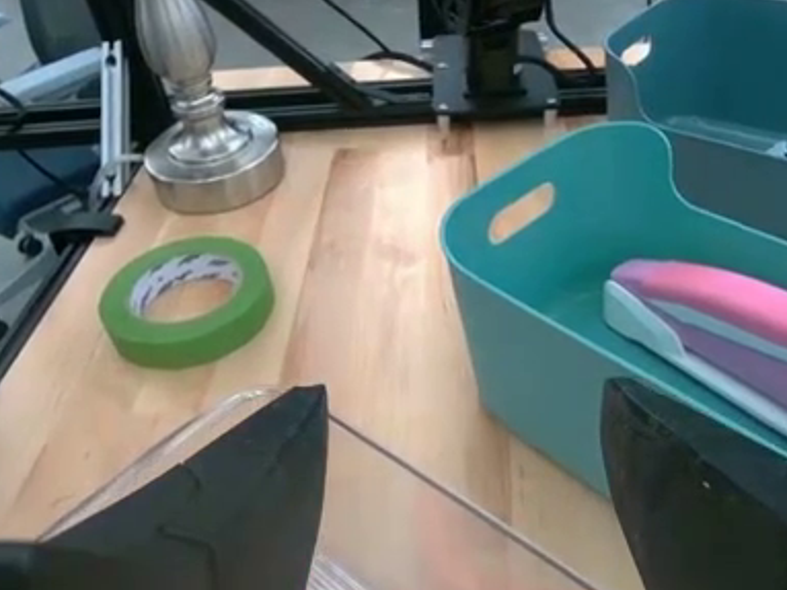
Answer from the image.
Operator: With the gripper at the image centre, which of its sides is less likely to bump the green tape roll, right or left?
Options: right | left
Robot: right
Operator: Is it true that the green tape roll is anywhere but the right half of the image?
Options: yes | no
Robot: yes
